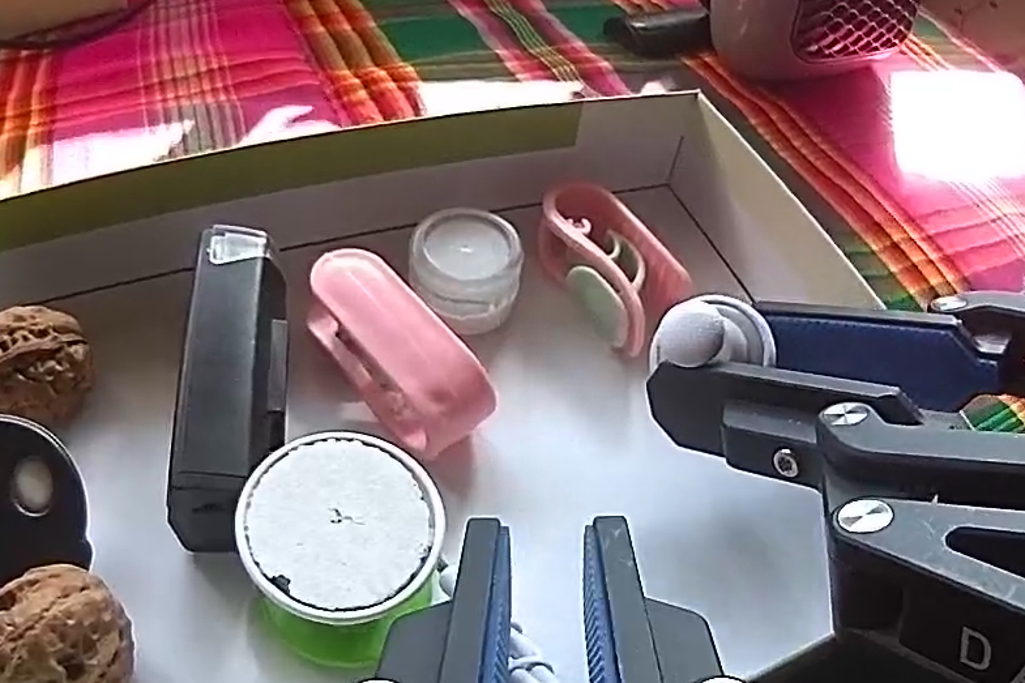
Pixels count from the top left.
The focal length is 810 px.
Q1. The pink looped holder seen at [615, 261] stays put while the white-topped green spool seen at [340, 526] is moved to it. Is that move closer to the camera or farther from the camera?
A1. farther

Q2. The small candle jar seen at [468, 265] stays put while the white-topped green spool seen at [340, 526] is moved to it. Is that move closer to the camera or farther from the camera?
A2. farther

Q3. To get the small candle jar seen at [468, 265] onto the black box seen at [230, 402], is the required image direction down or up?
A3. down

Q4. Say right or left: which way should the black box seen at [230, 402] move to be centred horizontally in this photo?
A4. right

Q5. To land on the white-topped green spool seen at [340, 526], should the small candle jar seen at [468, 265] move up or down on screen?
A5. down

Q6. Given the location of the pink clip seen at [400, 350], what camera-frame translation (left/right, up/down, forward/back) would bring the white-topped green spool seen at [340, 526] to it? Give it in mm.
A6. 4 right, 27 up, 36 forward

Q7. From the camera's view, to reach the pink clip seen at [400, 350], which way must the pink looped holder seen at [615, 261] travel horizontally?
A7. left

